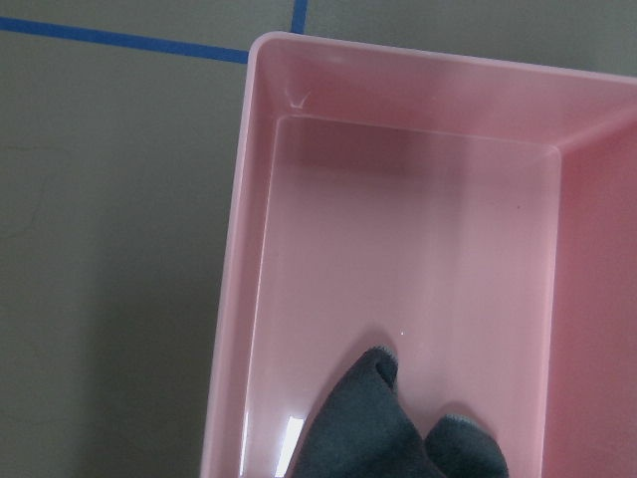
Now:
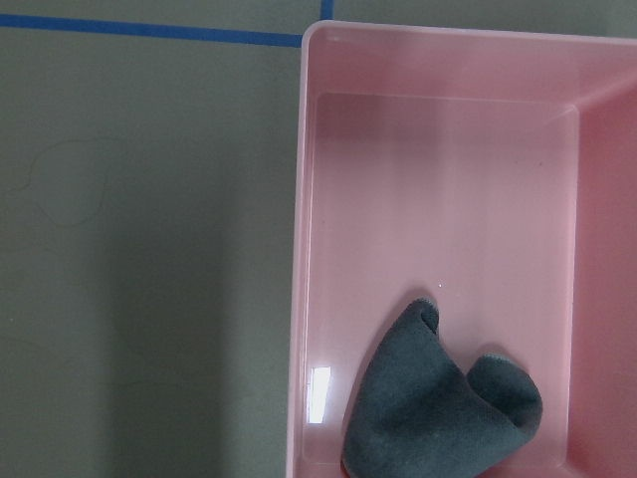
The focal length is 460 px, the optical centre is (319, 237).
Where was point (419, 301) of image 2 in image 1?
[375, 349]
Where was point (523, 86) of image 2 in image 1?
[500, 122]
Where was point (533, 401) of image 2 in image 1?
[499, 474]
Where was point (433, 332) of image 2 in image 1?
[389, 385]
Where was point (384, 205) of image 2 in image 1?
[346, 240]
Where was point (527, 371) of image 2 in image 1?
[494, 437]
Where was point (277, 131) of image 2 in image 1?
[234, 153]
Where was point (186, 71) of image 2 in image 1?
[142, 83]
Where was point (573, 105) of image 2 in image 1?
[555, 146]
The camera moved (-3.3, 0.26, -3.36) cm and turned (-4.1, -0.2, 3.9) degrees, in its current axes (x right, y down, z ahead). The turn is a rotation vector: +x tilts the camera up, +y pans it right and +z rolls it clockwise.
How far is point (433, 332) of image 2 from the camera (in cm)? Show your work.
Match in image 1: (389, 385)
Lens distortion: small
With the camera's turn undone = (389, 385) rotated by (4.1, 0.2, -3.9) degrees = (398, 345)
Parallax in x = 398 - 433 = -35 px
Pixels from centre = 398 - 319 = 79 px
Depth = (focal length * move right - pixels from centre * move ahead) / parallax = (460 * (-3.3) - 79 * (-3.36)) / (-35) = (-1518 - (-265.44)) / (-35) = -1252.56 / (-35) = 35.8 cm
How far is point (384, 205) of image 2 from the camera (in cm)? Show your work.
Match in image 1: (346, 240)
Lens distortion: small
With the camera's turn undone = (346, 240) rotated by (4.1, 0.2, -3.9) degrees = (347, 205)
Parallax in x = 347 - 384 = -37 px
Pixels from centre = 347 - 319 = 28 px
Depth = (focal length * move right - pixels from centre * move ahead) / parallax = (460 * (-3.3) - 28 * (-3.36)) / (-37) = (-1518 - (-94.08)) / (-37) = -1423.92 / (-37) = 38.5 cm
